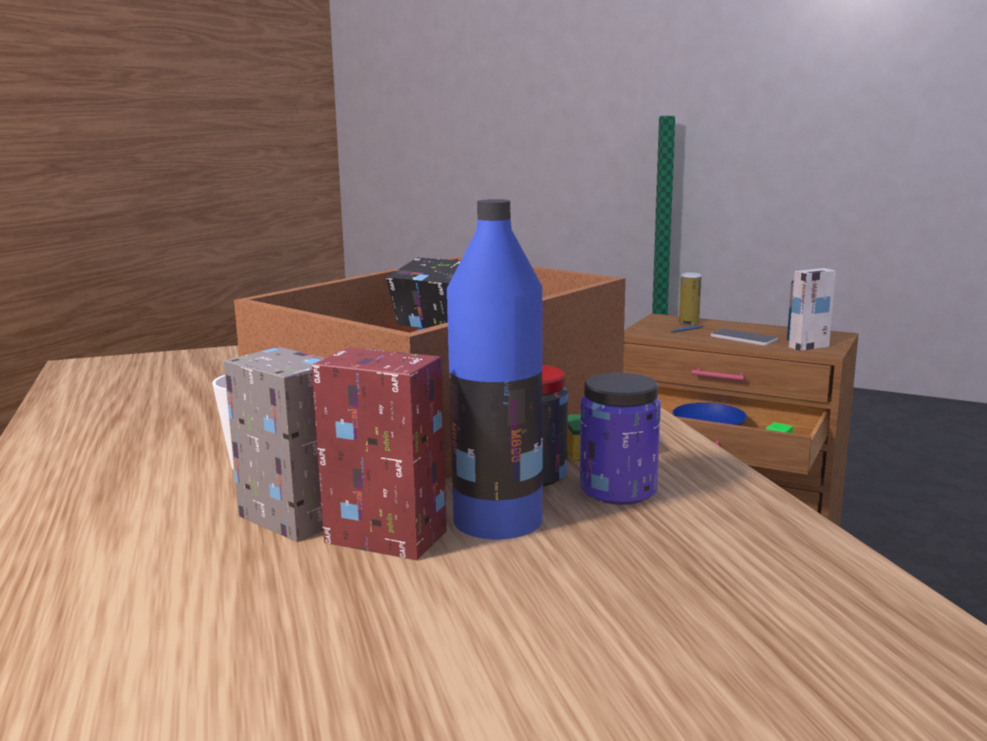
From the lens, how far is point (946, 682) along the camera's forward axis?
26.01 inches

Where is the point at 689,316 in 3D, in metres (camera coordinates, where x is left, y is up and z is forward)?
(-0.516, 0.142, 2.464)

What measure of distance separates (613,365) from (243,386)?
1.777 feet

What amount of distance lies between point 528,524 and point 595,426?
123 millimetres

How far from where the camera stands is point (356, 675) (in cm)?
67.7

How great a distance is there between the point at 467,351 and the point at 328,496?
0.187 m

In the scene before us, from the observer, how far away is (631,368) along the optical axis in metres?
2.380

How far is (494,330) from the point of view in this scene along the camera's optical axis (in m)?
0.828

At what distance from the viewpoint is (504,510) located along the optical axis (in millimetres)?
876

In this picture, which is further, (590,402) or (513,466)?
(590,402)

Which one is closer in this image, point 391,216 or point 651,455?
point 651,455

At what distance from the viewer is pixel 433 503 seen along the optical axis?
2.841ft

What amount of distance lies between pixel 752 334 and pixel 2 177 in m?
2.438

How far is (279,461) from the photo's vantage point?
87.2cm

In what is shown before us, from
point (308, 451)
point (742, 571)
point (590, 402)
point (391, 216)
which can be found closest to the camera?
point (742, 571)

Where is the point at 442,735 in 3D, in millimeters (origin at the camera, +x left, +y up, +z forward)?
(34, -238, 612)

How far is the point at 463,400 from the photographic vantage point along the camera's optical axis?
0.858 meters
